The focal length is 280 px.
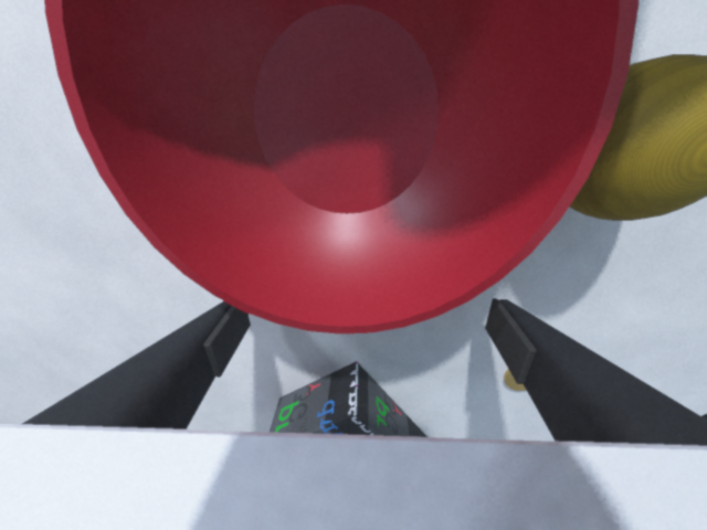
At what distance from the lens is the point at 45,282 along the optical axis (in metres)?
0.128

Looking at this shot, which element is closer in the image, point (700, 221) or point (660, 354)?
point (700, 221)

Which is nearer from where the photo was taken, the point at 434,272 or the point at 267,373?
the point at 434,272

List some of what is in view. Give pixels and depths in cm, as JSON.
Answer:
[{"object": "bowl", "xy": [344, 140], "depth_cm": 9.2}, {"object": "ball", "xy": [653, 144], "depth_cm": 5.9}]

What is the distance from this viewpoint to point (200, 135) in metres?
0.081

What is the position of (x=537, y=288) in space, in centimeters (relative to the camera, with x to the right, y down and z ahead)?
(7.9, 1.0, 12.0)

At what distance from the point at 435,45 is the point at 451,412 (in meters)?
0.172

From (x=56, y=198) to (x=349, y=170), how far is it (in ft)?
0.381

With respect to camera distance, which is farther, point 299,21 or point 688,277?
point 688,277

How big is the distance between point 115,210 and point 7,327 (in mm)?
104

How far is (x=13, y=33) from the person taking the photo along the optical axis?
85mm

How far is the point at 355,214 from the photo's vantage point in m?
0.102

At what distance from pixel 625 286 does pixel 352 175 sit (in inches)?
4.90

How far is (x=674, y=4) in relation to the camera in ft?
0.250

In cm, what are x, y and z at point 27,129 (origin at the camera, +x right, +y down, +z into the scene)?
(-11.5, -4.8, 9.8)

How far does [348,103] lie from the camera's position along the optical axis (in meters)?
0.086

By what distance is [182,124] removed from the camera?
7.7 cm

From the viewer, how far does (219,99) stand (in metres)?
0.081
